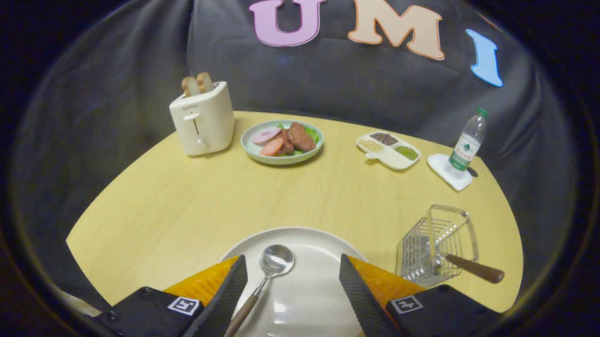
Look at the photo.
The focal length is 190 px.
1. Taking depth into account, what's the distance between point 412,240 and the plate located at 306,316? [cm] Number only.
18.5
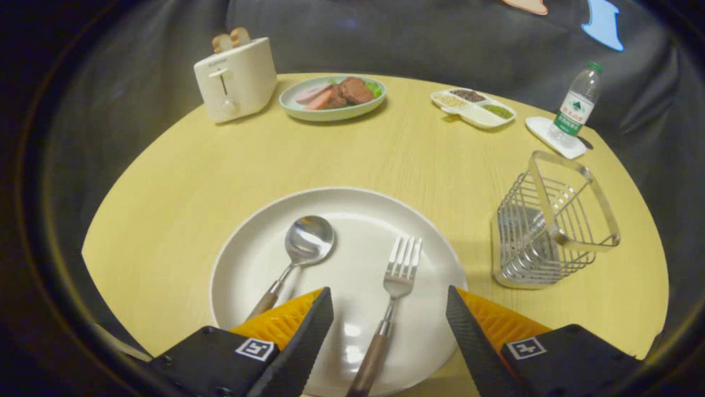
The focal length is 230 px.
2. Taking depth into account, what's the distance between the fork located at 383,330 and the spoon located at 294,258? [cm] Number only.
10.6
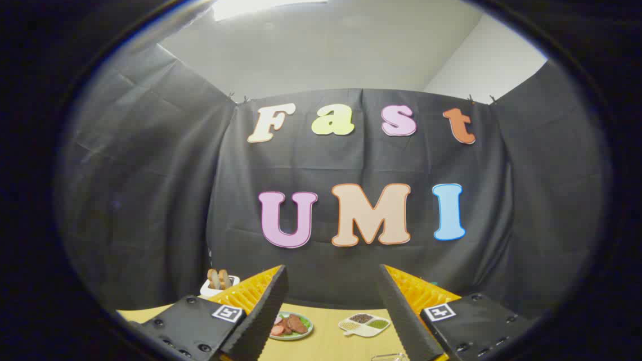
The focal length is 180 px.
3. Taking depth into account, what's the distance between point 423,210 and the white bowl located at 220,283? [cm] Number only.
85.1
